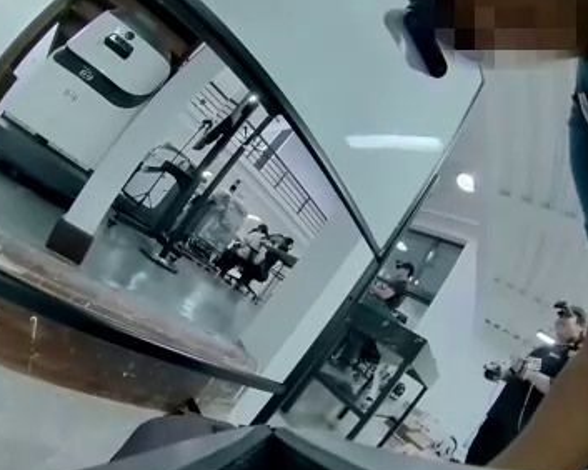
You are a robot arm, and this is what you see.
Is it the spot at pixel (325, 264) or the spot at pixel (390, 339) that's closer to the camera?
spot at pixel (325, 264)
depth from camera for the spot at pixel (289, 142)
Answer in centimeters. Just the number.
496.7
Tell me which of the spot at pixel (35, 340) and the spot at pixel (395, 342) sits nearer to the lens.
spot at pixel (35, 340)
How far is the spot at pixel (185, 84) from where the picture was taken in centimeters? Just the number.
75.6
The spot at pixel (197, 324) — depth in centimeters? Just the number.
93.5
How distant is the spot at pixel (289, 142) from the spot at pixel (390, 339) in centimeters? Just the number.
443.9
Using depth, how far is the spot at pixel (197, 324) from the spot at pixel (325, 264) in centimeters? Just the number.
59.6
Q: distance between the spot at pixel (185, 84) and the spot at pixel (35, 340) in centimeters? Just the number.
87.0
